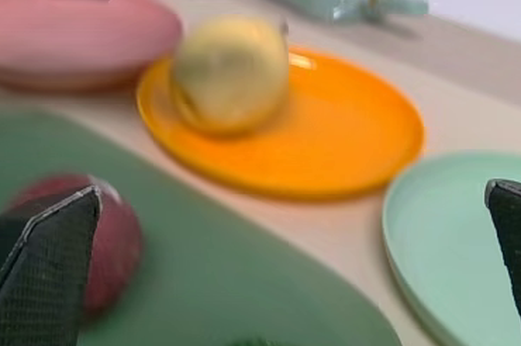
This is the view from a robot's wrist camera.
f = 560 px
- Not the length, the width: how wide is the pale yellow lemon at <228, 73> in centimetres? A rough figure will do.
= 7
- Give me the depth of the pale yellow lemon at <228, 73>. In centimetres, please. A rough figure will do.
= 33
